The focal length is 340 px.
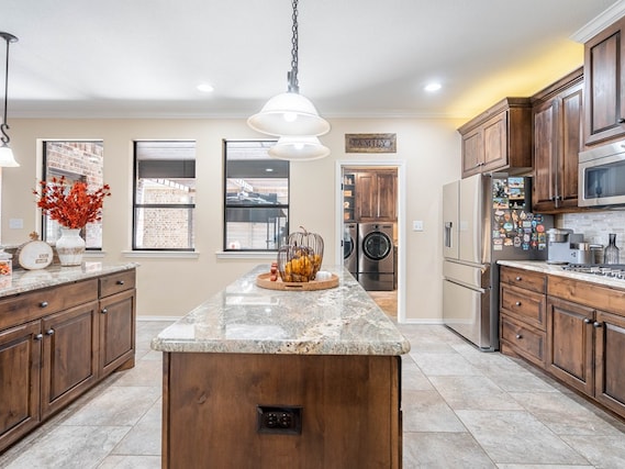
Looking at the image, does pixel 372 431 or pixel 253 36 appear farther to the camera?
pixel 253 36

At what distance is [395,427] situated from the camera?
93 centimetres

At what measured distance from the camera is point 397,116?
4.03m

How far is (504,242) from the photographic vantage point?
10.3 feet

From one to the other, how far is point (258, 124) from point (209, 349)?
113cm

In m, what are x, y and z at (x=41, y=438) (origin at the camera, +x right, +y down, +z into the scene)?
(-1.45, 1.09, 1.78)

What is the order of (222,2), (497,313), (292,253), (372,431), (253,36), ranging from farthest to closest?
(497,313)
(253,36)
(222,2)
(292,253)
(372,431)

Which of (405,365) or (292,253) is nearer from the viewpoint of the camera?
(292,253)

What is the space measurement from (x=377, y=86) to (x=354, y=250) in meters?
3.34

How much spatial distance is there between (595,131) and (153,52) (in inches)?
130

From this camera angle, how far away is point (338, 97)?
3.57 meters

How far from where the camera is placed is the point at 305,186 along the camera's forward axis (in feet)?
13.3

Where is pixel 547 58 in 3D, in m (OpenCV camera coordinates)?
(1.93, -1.45, 2.83)

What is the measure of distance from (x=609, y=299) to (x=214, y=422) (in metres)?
2.29

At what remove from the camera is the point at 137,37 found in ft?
8.13

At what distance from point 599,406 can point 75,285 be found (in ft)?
11.0

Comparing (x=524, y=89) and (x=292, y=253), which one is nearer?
(x=292, y=253)

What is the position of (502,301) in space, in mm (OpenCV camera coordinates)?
(1731, 611, 3135)

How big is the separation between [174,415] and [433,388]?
2.04 metres

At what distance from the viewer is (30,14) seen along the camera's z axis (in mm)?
2210

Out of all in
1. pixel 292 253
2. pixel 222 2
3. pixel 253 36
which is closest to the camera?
pixel 292 253

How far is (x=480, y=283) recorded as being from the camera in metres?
3.21

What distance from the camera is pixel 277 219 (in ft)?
13.7
